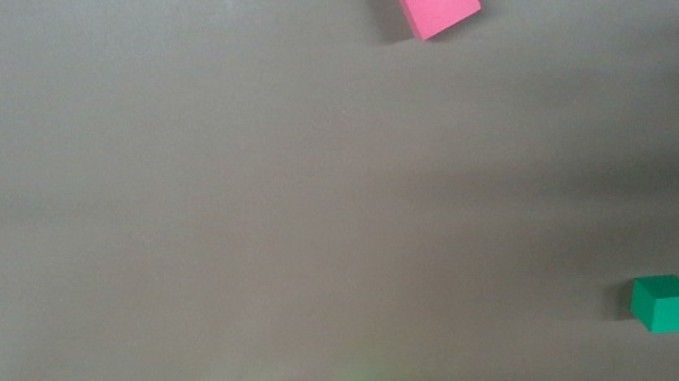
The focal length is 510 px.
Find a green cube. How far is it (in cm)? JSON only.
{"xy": [665, 303], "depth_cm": 59.2}
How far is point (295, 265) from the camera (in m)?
0.647
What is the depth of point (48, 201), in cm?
62.5
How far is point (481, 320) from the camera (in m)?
0.669
